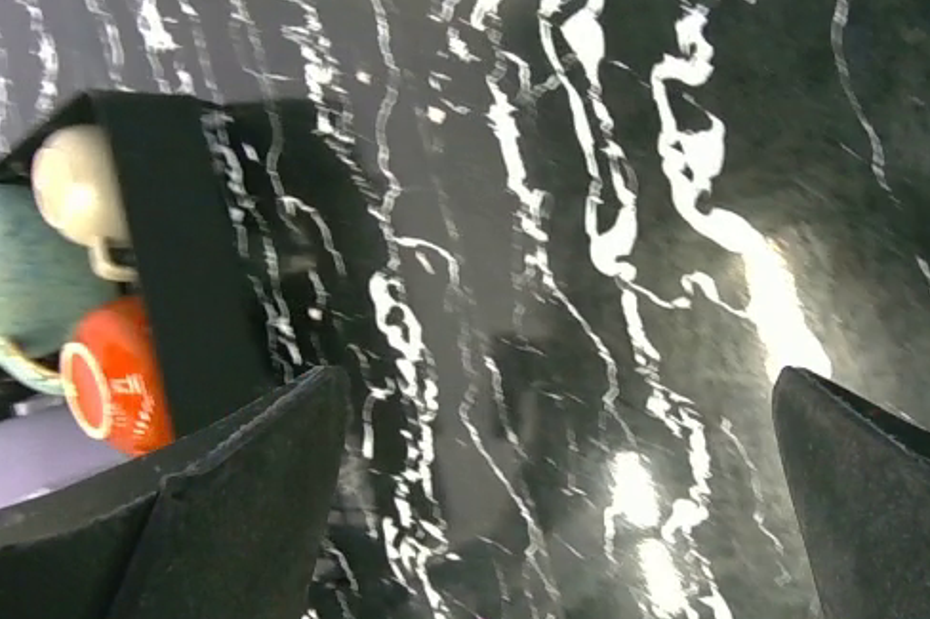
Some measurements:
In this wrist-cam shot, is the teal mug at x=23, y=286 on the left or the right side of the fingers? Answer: Left.
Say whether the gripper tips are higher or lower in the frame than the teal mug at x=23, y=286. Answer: Lower.
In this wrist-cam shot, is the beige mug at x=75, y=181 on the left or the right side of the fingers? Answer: Left.
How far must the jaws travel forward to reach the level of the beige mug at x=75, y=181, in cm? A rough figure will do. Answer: About 19 cm.
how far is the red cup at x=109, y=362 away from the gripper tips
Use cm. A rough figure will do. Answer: About 30 cm.
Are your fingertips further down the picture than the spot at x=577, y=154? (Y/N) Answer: Y.
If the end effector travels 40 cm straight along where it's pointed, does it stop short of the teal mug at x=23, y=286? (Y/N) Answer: N.
